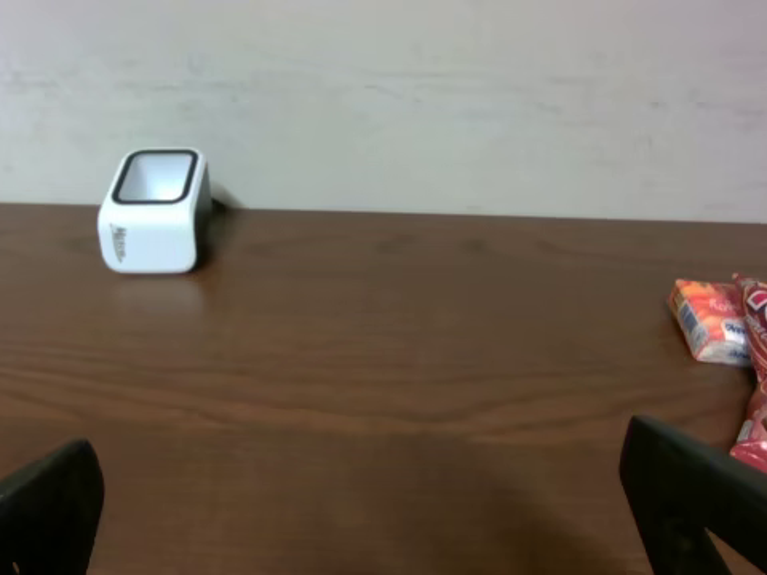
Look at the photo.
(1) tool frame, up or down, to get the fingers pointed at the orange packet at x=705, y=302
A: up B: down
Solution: B: down
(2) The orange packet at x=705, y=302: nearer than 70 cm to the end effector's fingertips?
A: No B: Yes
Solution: B: Yes
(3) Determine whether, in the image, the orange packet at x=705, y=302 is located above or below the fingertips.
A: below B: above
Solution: B: above
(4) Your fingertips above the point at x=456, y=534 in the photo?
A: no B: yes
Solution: B: yes
